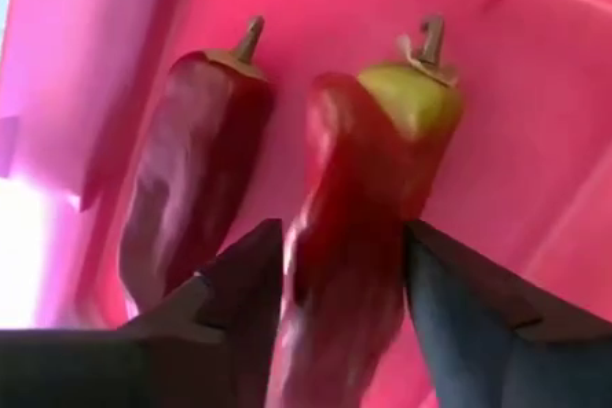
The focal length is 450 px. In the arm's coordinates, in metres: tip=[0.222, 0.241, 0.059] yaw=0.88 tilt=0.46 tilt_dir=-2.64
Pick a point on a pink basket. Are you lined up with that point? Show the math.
Pink basket: pixel (589, 186)
Where the gripper would land: (347, 242)
Error right in the picture ~ 0.059 m
Error up in the picture ~ 0.006 m
Picture right, in the arm's axes = (cos(yaw), sin(yaw)) = (cos(0.88), sin(0.88)) = (0.637, 0.771)
Picture up, in the arm's axes = (-sin(yaw), cos(yaw)) = (-0.771, 0.637)
Move = error right * picture right + error up * picture up = 0.059 * (0.637, 0.771) + 0.006 * (-0.771, 0.637) = (0.033, 0.049) m
Target = tip + move = (0.222, 0.241) + (0.033, 0.049) = (0.255, 0.290) m
Distance to move = sqrt(0.033**2 + 0.049**2) = 0.059 m
Lined up (within 0.02 m)? 0.059 >= 0.02, so no
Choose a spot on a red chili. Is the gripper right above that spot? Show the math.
Red chili: pixel (216, 100)
Where the gripper would land: (347, 242)
Error right in the picture ~ -0.055 m
Error up in the picture ~ 0.032 m
Picture right, in the arm's axes = (cos(yaw), sin(yaw)) = (cos(0.88), sin(0.88)) = (0.637, 0.771)
Picture up, in the arm's axes = (-sin(yaw), cos(yaw)) = (-0.771, 0.637)
Move = error right * picture right + error up * picture up = -0.055 * (0.637, 0.771) + 0.032 * (-0.771, 0.637) = (-0.060, -0.022) m
Target = tip + move = (0.222, 0.241) + (-0.060, -0.022) = (0.162, 0.219) m
Distance to move = sqrt((-0.060)**2 + (-0.022)**2) = 0.064 m
Lined up (within 0.02 m)? 0.064 >= 0.02, so no
